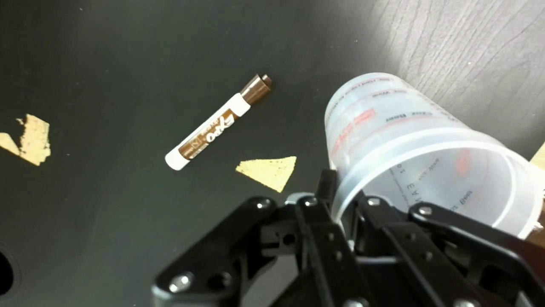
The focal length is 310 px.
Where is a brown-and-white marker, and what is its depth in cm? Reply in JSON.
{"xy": [208, 128], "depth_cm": 28.1}
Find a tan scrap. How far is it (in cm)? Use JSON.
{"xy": [269, 172], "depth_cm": 30.0}
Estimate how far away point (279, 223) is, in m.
0.114
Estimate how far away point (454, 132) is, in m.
0.127
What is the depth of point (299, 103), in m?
0.279
